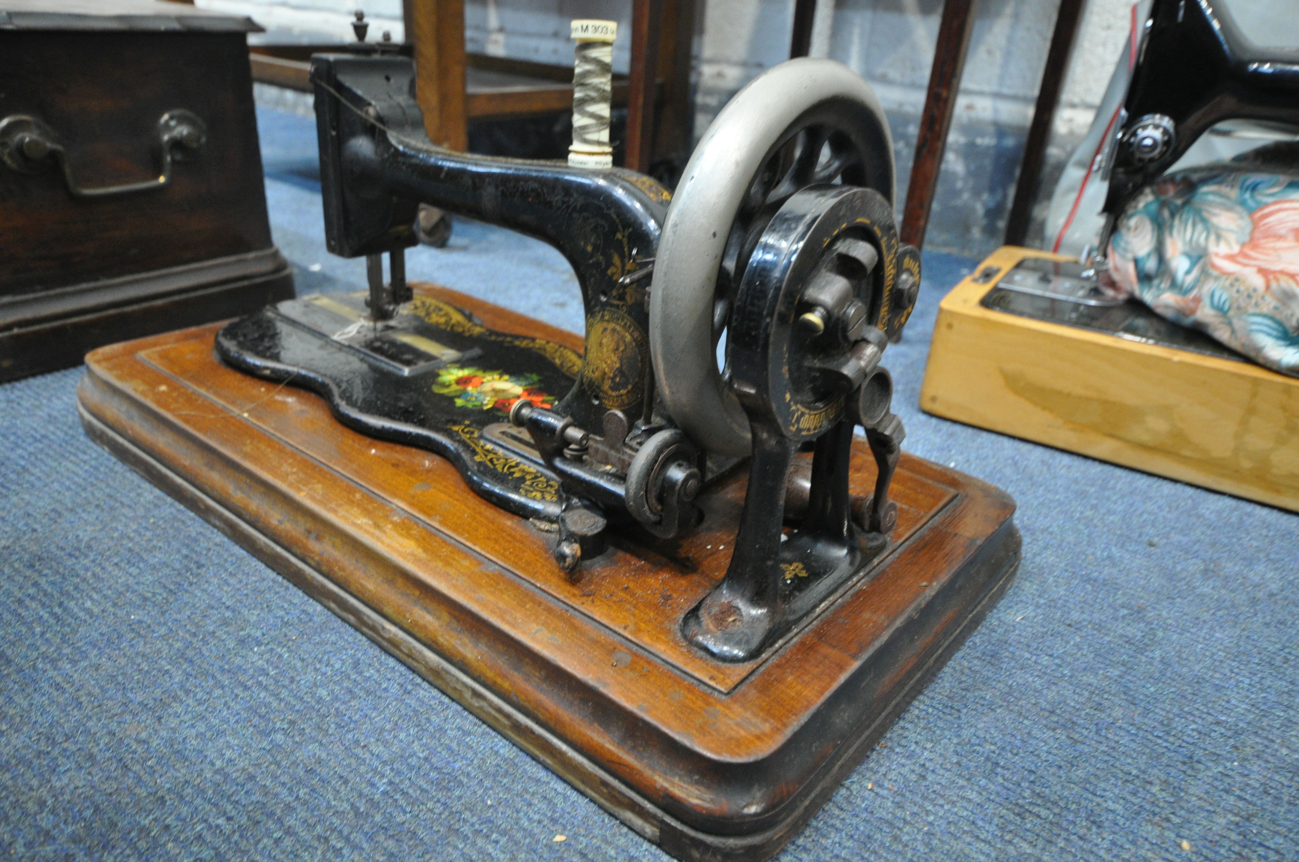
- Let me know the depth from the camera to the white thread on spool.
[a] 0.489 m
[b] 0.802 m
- a
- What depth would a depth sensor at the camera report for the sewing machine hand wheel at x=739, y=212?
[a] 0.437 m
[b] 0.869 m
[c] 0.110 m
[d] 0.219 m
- a
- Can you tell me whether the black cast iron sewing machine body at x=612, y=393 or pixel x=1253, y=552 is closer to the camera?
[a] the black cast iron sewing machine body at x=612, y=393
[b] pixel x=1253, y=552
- a
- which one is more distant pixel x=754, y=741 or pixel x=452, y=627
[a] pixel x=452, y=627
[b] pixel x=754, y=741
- a
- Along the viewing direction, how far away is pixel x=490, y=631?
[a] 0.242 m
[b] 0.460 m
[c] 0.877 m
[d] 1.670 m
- b
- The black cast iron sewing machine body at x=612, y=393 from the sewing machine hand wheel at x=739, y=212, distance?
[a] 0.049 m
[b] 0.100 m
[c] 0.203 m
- b
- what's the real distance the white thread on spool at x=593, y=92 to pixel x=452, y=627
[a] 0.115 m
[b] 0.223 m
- b
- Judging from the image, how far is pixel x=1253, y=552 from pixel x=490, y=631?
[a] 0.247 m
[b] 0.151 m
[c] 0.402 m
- c
